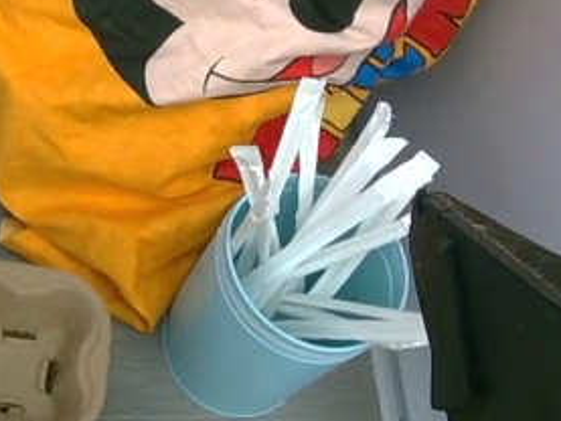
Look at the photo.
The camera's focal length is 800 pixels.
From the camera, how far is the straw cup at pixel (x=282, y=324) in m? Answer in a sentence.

The z-distance from the camera to the straw cup at pixel (x=282, y=324) is 0.45 m.

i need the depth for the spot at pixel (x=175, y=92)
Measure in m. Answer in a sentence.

The spot at pixel (x=175, y=92) appears at a camera distance of 0.47 m.

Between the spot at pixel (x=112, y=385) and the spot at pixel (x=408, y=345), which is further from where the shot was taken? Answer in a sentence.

Seen from the camera, of the spot at pixel (x=408, y=345) and the spot at pixel (x=112, y=385) the further one is the spot at pixel (x=112, y=385).

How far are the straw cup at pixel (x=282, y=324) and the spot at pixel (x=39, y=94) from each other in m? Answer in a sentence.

The actual distance between the straw cup at pixel (x=282, y=324) and the spot at pixel (x=39, y=94) is close to 0.20 m.

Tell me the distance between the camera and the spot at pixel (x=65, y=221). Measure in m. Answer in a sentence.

The estimated depth of the spot at pixel (x=65, y=221) from the camera is 0.52 m.

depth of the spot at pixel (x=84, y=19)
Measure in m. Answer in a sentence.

The camera's distance to the spot at pixel (x=84, y=19) comes out to 0.47 m.

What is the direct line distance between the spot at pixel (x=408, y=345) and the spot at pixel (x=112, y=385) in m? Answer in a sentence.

The 3D distance between the spot at pixel (x=408, y=345) and the spot at pixel (x=112, y=385) comes to 0.22 m.

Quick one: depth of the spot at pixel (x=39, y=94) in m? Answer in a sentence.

In camera coordinates, the spot at pixel (x=39, y=94) has a depth of 0.47 m.

